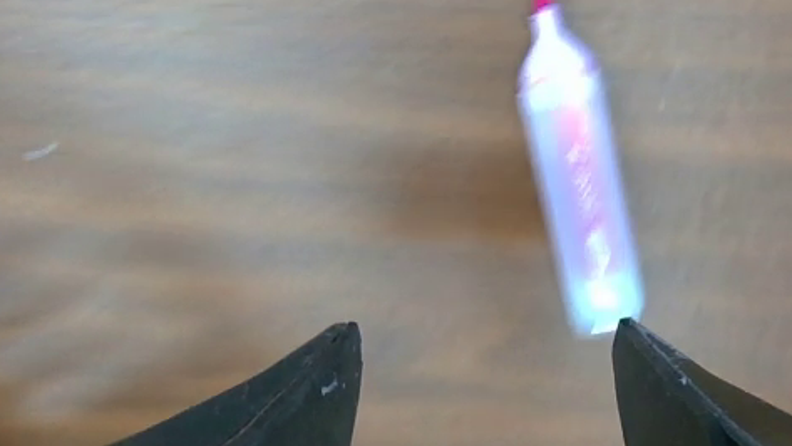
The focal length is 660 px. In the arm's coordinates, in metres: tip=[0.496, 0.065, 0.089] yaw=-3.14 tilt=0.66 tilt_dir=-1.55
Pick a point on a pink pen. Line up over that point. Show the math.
Pink pen: pixel (561, 89)
Going straight down, the gripper lands at: (490, 264)
Gap right in the image ≈ 0.021 m
Gap up in the image ≈ 0.055 m
Image right, in the arm's axes = (cos(yaw), sin(yaw)) = (cos(-3.14), sin(-3.14)) = (-1.000, -0.002)
Image up, in the arm's axes = (-sin(yaw), cos(yaw)) = (0.002, -1.000)
Move = gap right × image right + gap up × image up = 0.021 × (-1.000, -0.002) + 0.055 × (0.002, -1.000) = (-0.021, -0.055) m
New position = tip + move = (0.496, 0.065) + (-0.021, -0.055) = (0.475, 0.010) m
Length of the move = √((-0.021)² + (-0.055)²) = 0.059 m
Lined up before moving (within 0.02 m)? 0.059 ≥ 0.02, so no
